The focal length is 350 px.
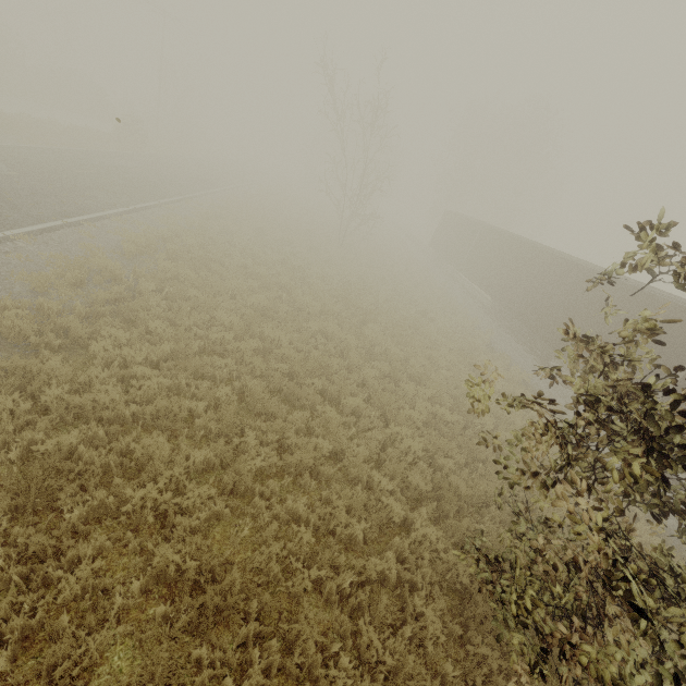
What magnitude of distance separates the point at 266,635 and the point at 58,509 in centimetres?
326

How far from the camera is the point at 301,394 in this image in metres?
8.23

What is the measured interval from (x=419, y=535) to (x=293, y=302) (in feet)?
31.4

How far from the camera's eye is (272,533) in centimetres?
520

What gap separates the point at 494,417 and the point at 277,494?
8.22 m

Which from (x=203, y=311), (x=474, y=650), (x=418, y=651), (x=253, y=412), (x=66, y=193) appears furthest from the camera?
(x=66, y=193)

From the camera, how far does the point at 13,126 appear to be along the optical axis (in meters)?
20.0

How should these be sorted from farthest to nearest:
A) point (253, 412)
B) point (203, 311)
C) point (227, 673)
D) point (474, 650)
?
1. point (203, 311)
2. point (253, 412)
3. point (474, 650)
4. point (227, 673)

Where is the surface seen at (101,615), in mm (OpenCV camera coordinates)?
(-2764, 3126, 3999)

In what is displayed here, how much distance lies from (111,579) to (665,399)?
568 inches

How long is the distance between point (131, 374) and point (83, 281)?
3.86 metres

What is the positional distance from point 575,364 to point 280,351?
719 centimetres

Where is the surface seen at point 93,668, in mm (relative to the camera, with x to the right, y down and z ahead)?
(-2601, 3382, 3630)

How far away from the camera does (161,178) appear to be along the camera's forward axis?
75.1 feet

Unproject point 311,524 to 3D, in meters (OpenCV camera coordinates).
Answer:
(-0.50, 2.94, 5.63)

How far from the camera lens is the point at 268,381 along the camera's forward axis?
8.61 meters

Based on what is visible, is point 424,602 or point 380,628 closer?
point 380,628

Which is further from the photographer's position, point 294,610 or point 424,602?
point 424,602

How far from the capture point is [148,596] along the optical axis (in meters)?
4.31

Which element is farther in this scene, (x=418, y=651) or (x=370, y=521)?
(x=370, y=521)

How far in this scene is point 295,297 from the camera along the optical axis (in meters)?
13.5
